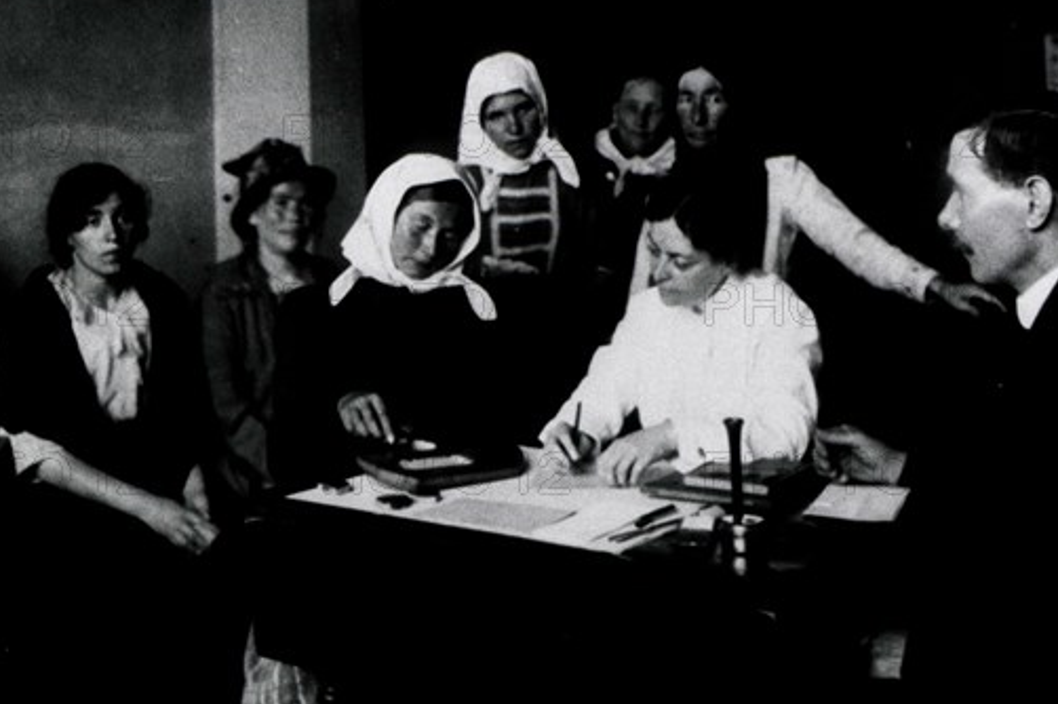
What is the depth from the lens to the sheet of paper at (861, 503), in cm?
226.6
